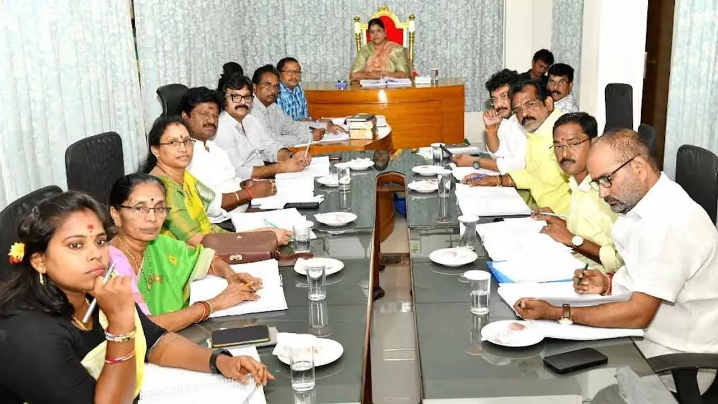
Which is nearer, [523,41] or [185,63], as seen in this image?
[185,63]

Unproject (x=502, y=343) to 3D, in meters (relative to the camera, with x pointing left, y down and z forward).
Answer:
(-0.36, 0.35, 1.74)

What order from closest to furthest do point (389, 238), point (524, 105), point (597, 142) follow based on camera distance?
point (597, 142), point (524, 105), point (389, 238)

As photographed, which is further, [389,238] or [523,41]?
[523,41]

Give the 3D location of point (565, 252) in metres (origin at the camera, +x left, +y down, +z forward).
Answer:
(-0.69, 0.17, 2.32)

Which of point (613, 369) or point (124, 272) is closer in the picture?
point (613, 369)

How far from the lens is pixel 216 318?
198 centimetres

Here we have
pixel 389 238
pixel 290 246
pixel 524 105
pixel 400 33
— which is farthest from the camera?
pixel 400 33

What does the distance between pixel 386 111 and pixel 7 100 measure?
149 inches

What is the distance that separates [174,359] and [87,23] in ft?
8.21

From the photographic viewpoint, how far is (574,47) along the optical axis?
6270mm

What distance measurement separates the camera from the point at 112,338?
147cm

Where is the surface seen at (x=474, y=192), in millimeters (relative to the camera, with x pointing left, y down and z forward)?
(-525, -45, 3176)

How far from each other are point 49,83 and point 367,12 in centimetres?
527

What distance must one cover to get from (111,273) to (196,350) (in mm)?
279

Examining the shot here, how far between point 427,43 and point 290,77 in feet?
10.3

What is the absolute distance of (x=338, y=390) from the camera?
1.58 metres

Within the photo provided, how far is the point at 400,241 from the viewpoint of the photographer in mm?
4938

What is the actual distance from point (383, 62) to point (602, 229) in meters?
4.63

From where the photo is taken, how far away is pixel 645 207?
192cm

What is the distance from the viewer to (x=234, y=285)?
2.07 m

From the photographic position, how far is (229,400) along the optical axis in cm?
153

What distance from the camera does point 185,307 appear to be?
210 cm
